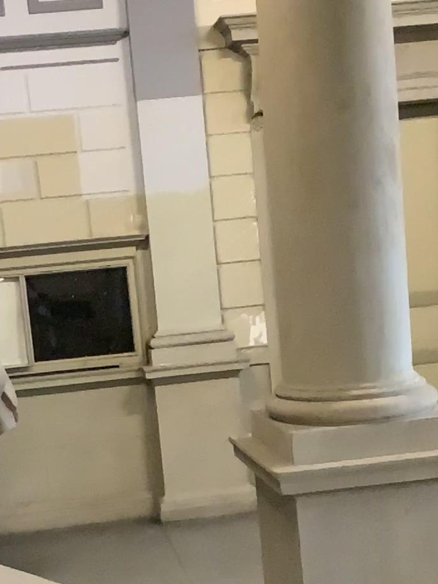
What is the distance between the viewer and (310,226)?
13.5 ft

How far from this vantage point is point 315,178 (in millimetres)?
4108

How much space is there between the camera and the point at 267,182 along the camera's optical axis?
4.12 m

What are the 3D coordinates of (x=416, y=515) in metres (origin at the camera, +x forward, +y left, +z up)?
(4.07, -0.78, -0.89)

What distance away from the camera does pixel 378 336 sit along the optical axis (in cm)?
412

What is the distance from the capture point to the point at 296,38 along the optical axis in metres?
4.06

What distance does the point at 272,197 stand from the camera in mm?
4116

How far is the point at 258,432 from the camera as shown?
405 cm

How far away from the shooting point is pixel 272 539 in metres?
3.97

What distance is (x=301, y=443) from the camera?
3965 millimetres
